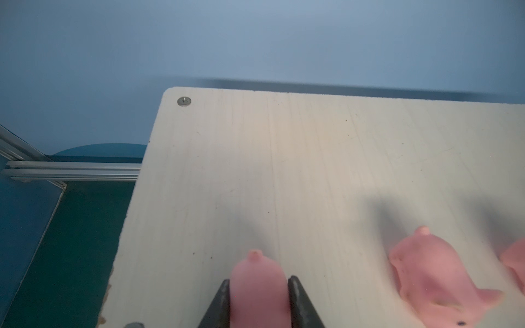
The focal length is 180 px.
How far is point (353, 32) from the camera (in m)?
0.233
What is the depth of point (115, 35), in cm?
23.6
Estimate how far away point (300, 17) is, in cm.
22.0
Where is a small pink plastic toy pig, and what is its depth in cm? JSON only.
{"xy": [443, 296], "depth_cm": 8.5}
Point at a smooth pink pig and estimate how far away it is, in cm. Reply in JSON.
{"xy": [259, 297], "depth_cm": 7.7}
